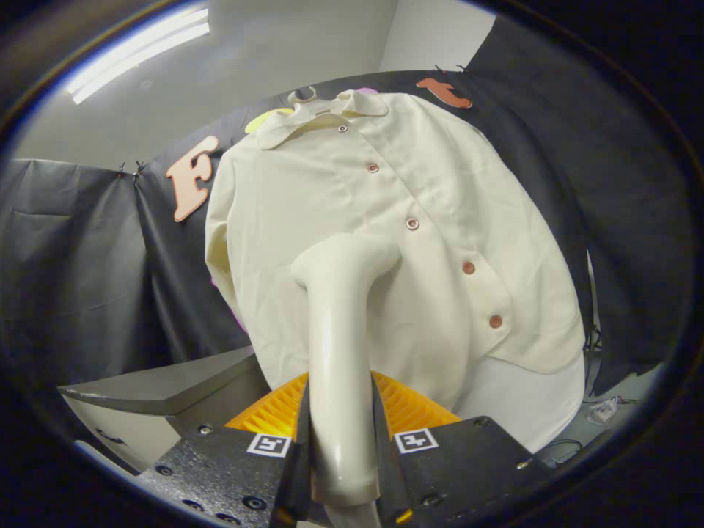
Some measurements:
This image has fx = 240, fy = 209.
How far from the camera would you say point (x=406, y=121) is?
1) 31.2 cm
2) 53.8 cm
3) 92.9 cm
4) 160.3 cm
1) 31.2 cm
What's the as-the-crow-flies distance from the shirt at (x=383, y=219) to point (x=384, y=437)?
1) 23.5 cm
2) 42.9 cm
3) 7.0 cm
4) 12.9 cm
1) 23.5 cm
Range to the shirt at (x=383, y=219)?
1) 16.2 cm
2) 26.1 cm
2) 26.1 cm
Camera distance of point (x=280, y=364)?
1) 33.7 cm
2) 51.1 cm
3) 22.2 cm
3) 22.2 cm
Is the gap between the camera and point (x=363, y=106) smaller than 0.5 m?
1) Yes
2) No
1) Yes
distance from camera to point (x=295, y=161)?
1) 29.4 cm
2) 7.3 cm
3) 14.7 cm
1) 29.4 cm
